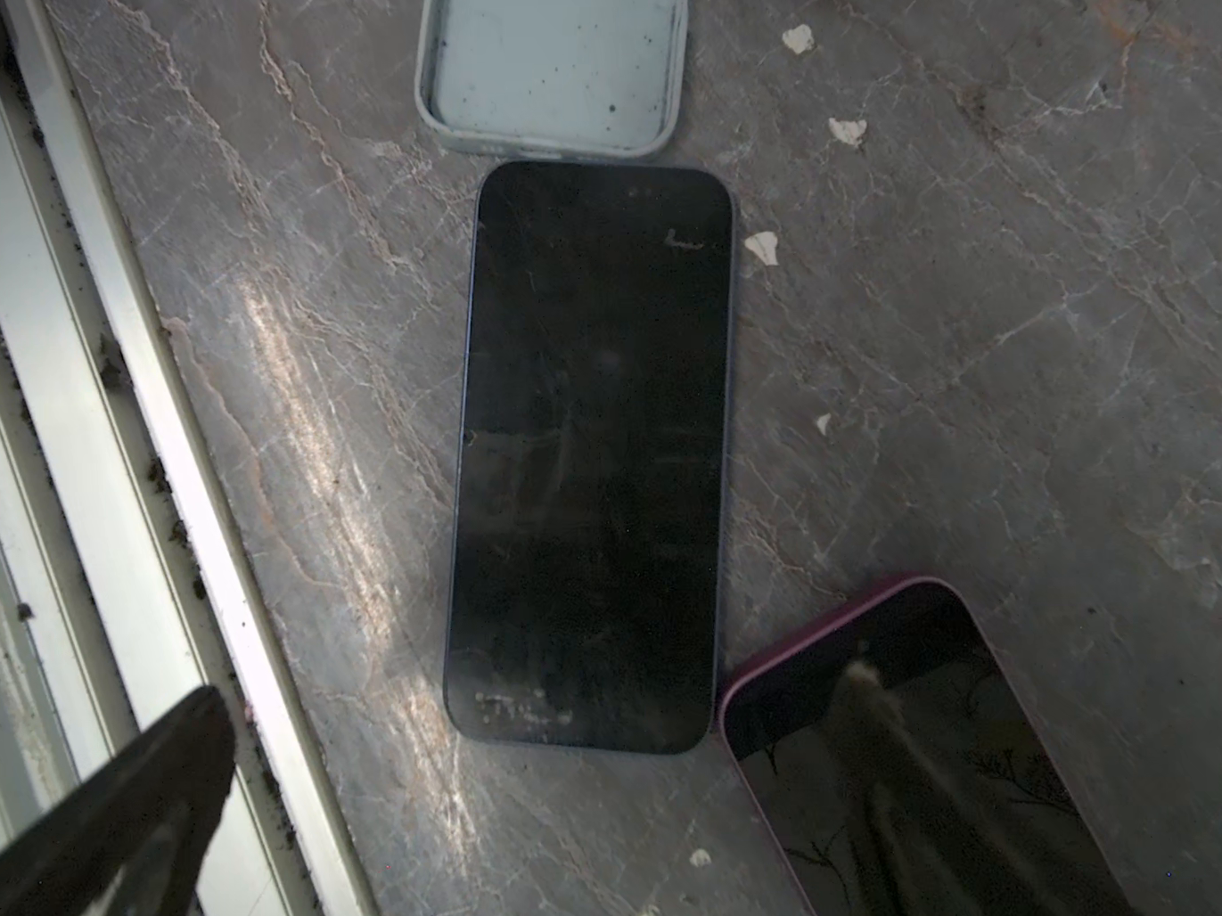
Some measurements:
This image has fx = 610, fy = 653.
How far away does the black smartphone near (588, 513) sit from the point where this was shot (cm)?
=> Its depth is about 16.3 cm.
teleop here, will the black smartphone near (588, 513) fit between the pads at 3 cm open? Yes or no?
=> No
